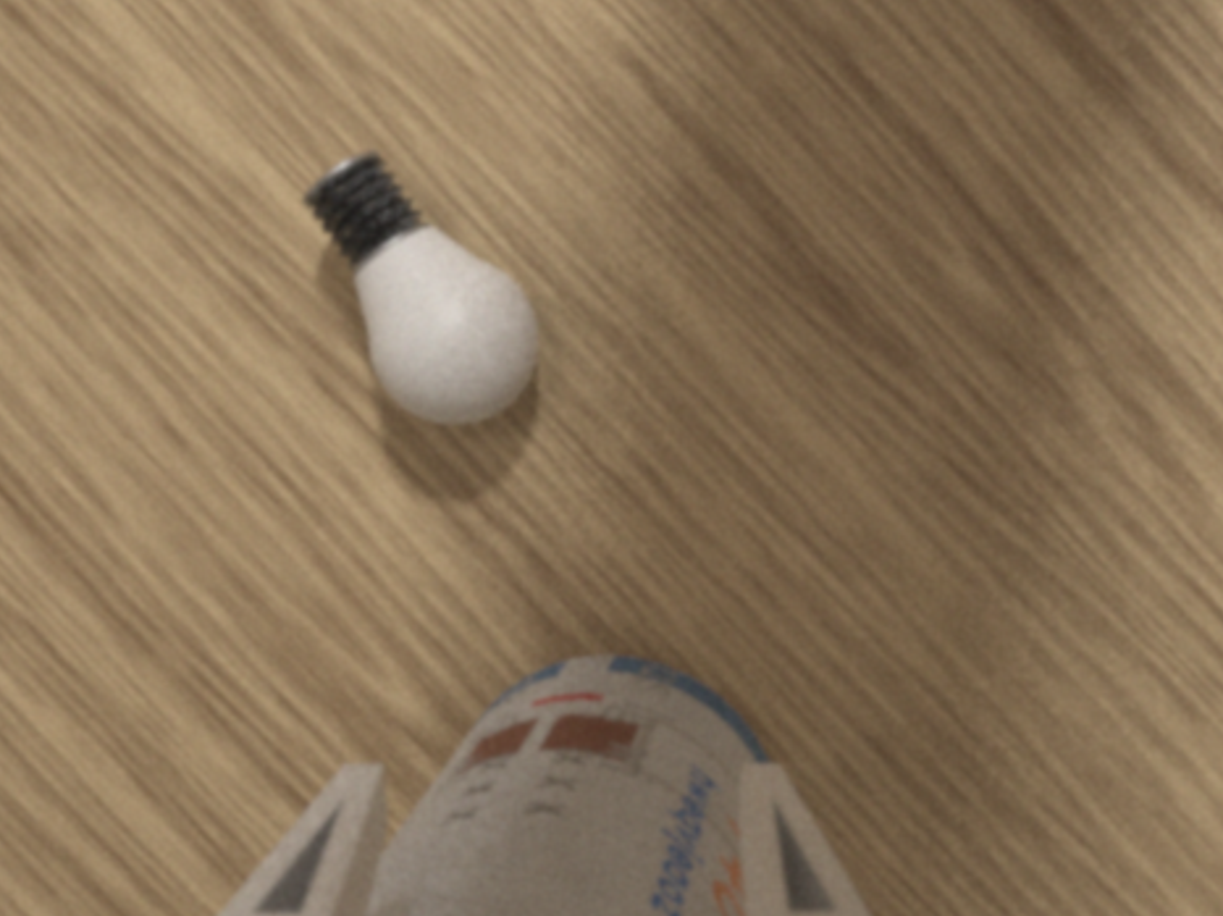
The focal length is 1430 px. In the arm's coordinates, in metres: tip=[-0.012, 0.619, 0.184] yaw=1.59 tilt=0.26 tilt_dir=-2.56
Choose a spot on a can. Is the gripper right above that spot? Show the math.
Can: at (570, 872)
Where the gripper would land: (695, 528)
Gap right in the picture ≈ -0.004 m
Gap up in the picture ≈ -0.021 m
Picture right, in the arm's axes = (cos(yaw), sin(yaw)) = (cos(1.59), sin(1.59)) = (-0.019, 1.000)
Picture up, in the arm's axes = (-sin(yaw), cos(yaw)) = (-1.000, -0.019)
Move = gap right * picture right + gap up * picture up = -0.004 * (-0.019, 1.000) + (-0.021) * (-1.000, -0.019) = (0.021, -0.004) m
New position = tip + move = (-0.012, 0.619) + (0.021, -0.004) = (0.009, 0.615) m
Distance to move = sqrt(0.021^2 + (-0.004)^2) = 0.021 m
Lined up (within 0.02 m)? 0.021 >= 0.02, so no
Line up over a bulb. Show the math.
Bulb: at (426, 300)
Where the gripper would land: (695, 528)
Gap right in the picture ≈ -0.035 m
Gap up in the picture ≈ 0.037 m
Picture right, in the arm's axes = (cos(yaw), sin(yaw)) = (cos(1.59), sin(1.59)) = (-0.019, 1.000)
Picture up, in the arm's axes = (-sin(yaw), cos(yaw)) = (-1.000, -0.019)
Move = gap right * picture right + gap up * picture up = -0.035 * (-0.019, 1.000) + 0.037 * (-1.000, -0.019) = (-0.036, -0.036) m
New position = tip + move = (-0.012, 0.619) + (-0.036, -0.036) = (-0.048, 0.583) m
Distance to move = sqrt((-0.036)^2 + (-0.036)^2) = 0.051 m
Lined up to begin with (within 0.02 m)? 0.051 >= 0.02, so no
